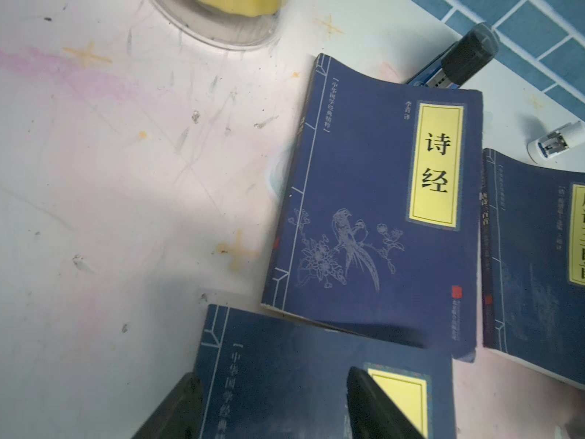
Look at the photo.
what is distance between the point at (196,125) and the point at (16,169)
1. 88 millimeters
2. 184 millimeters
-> 1.
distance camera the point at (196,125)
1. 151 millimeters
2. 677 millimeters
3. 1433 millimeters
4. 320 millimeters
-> 1.
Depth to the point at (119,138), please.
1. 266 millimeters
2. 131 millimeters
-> 2.
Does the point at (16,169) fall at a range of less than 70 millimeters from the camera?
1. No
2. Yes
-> 1.
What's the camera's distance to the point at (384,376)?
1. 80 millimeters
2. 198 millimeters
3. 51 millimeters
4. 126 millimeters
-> 4.
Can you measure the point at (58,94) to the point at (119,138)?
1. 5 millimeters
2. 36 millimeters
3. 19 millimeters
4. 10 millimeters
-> 2.
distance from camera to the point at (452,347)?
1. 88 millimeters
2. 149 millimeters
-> 2.
